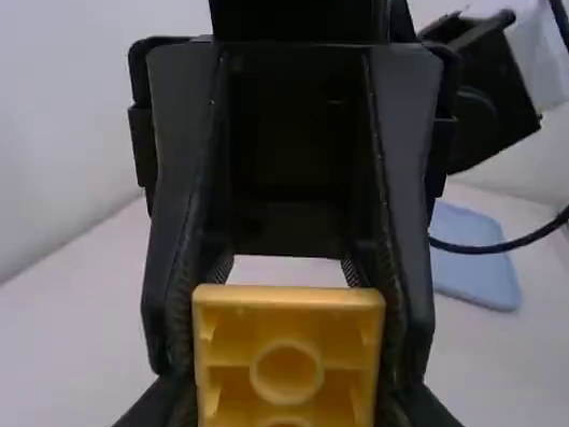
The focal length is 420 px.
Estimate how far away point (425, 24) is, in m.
0.76
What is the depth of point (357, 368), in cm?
6.9
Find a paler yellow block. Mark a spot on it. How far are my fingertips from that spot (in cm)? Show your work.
Where the fingertips would meet: at (286, 356), depth ≈ 9.5 cm
Paler yellow block: at (286, 356), depth ≈ 7.0 cm
Forward = object depth - fingertip depth = 7.0 - 9.5 = -2.5 cm
Right of the fingertips ≈ 0.0 cm
Down from the fingertips ≈ -0.9 cm
Distance = √(forward² + right² + down²) = √((-2.5)² + 0.0² + (-0.9)²) = 2.7 cm
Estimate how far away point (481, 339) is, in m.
0.47
